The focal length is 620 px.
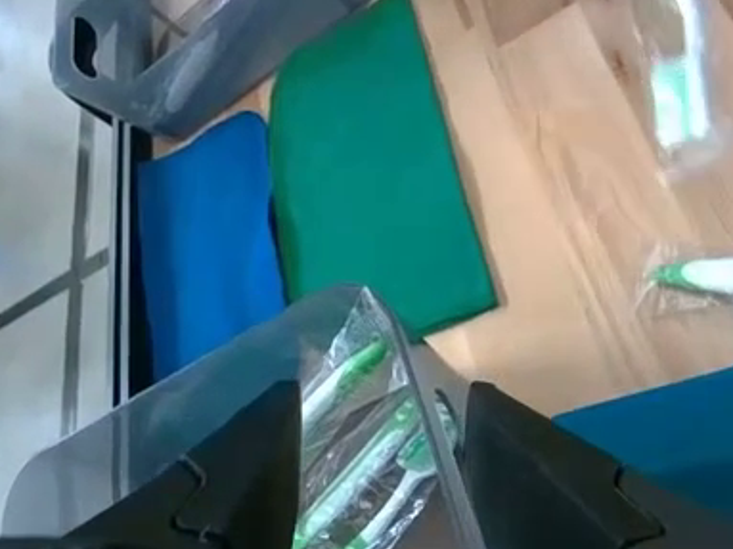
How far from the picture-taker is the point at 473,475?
98 millimetres

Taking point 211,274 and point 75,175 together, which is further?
point 75,175

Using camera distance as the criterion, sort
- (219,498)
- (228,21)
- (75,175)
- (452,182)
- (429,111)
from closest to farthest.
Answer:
(219,498) < (452,182) < (429,111) < (228,21) < (75,175)

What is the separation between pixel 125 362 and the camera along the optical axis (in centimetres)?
34.6

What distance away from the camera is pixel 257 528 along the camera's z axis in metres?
0.07

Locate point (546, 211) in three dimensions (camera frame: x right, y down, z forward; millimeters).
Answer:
(74, -26, 260)

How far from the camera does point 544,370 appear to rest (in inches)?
9.30

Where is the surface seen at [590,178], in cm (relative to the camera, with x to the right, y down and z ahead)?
(9.0, -3.8, 25.5)

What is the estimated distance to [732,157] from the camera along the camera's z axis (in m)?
0.23

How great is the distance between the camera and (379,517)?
23.7cm

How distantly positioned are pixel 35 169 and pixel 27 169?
0.208ft

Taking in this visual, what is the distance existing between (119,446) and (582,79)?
0.25 meters

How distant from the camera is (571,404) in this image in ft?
0.74

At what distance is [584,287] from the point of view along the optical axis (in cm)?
24.0

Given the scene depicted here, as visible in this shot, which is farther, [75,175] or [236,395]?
[75,175]

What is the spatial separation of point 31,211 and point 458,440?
8.652 feet

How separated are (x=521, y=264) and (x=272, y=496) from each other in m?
0.20
